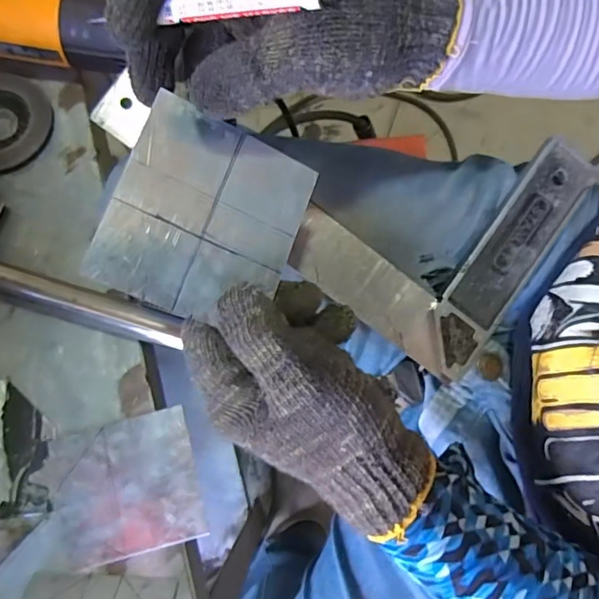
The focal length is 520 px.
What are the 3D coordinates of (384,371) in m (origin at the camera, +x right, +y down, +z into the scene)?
(0.063, 0.053, 0.386)

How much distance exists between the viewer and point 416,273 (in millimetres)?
362

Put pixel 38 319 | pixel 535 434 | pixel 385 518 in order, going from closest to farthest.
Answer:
1. pixel 385 518
2. pixel 535 434
3. pixel 38 319

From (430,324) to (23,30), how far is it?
0.382m

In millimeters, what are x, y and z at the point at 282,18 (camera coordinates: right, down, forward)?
(-7, -121, 223)

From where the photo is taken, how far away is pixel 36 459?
1.237 feet

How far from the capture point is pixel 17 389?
1.279 ft

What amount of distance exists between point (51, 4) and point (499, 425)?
460mm

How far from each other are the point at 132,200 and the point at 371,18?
137mm

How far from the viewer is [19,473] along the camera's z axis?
0.374 m

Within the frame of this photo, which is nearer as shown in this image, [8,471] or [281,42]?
[281,42]

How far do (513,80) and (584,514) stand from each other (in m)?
0.255

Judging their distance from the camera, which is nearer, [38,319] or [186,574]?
[186,574]

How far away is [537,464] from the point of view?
0.320 meters

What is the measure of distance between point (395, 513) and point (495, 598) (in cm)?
6.4

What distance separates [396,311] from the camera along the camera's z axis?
1.172 feet

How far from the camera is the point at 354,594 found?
0.373 metres

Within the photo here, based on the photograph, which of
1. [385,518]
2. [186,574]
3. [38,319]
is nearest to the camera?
[385,518]

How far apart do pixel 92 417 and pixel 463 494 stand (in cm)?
26.6

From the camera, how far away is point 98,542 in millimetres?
367

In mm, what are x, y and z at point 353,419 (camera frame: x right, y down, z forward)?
(25, 55, 239)

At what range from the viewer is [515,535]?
0.884ft

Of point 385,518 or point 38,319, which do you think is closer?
point 385,518
